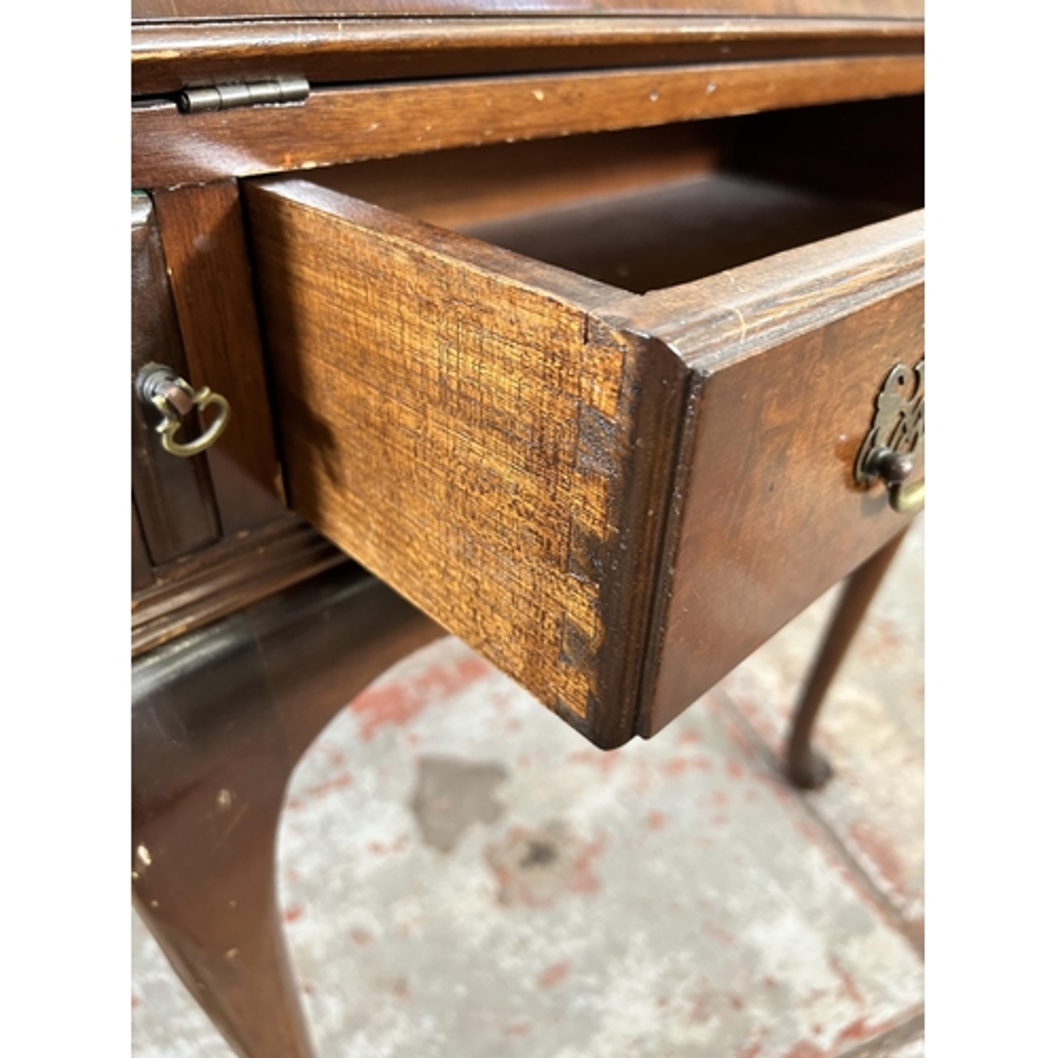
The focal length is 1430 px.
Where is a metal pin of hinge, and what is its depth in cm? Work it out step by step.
Location: (244, 94)
Endpoints: (176, 102), (307, 87)
Apparent size = sqrt((307 - 176)**2 + (102 - 87)**2) = 132 px
Actual size ~ 4.0 cm
Distance = focal length * actual size / apparent size = 1430 * 4.0 / 132 = 43.3 cm
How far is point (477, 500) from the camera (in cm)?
43.7
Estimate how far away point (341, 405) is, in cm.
47.5
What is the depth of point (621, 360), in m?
0.373
